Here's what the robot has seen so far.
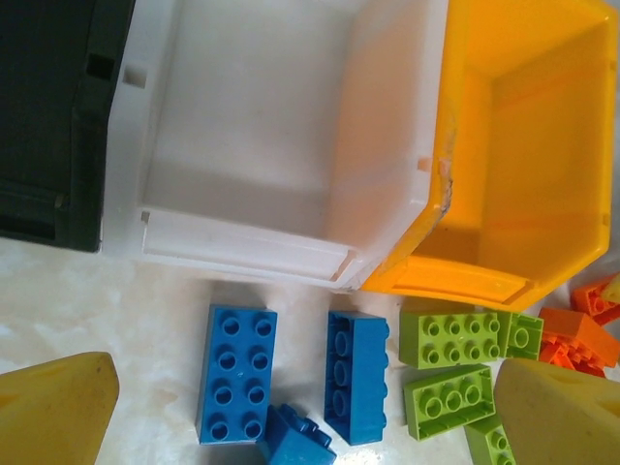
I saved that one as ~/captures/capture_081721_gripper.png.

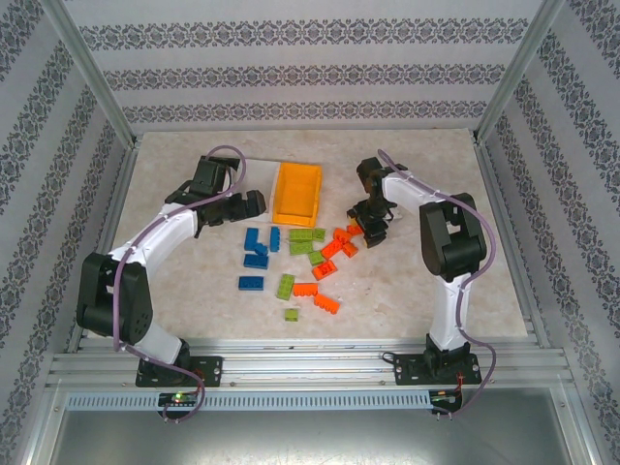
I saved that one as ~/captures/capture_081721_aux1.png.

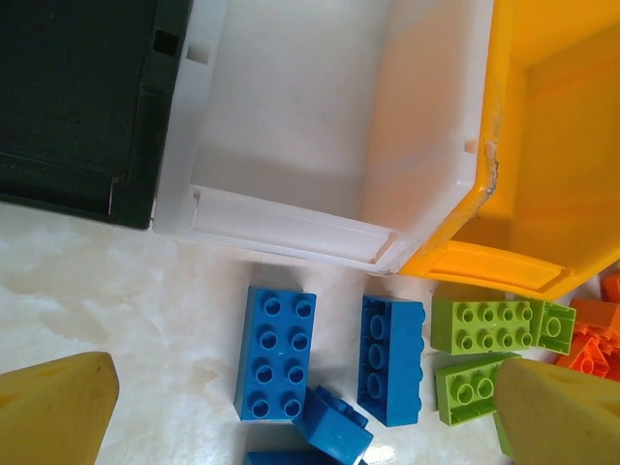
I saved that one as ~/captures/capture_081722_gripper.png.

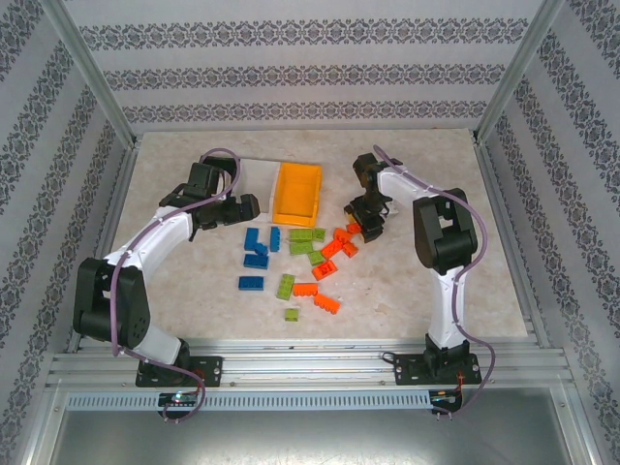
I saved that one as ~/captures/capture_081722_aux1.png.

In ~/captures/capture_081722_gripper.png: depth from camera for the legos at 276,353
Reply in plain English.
Somewhere near 187 mm.
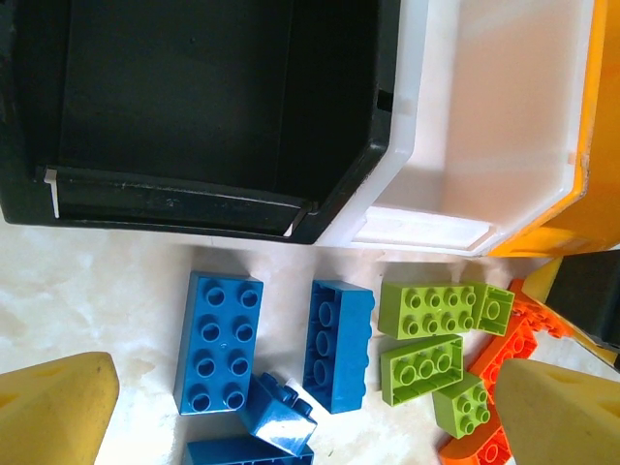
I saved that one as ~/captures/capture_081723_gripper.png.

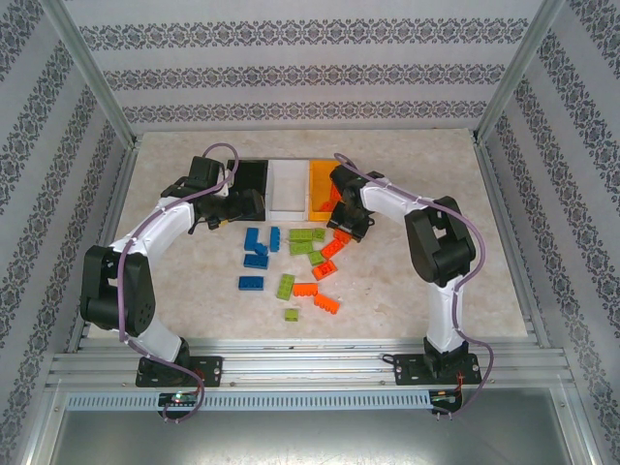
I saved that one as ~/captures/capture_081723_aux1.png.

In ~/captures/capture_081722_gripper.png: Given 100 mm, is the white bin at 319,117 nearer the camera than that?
No
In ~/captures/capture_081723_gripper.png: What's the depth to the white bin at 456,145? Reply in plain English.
I'd estimate 249 mm.
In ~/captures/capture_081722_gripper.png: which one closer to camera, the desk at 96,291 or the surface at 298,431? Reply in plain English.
The nearer one is the desk at 96,291.
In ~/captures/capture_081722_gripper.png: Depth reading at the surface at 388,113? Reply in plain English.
The surface at 388,113 sits about 216 mm away.
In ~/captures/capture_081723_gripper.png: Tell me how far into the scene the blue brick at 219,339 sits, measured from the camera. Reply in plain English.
That's 176 mm.
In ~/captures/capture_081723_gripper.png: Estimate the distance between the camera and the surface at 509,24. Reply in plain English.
About 213 mm from the camera.
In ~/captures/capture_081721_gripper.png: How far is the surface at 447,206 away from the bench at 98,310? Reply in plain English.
The distance is about 167 mm.
